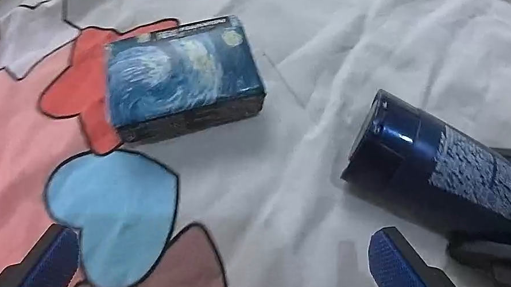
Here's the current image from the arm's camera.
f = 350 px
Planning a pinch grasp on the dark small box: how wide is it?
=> About 6.2 cm across.
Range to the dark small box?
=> Estimated at 13.9 cm.
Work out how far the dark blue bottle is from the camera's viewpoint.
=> The dark blue bottle sits about 11.1 cm away.
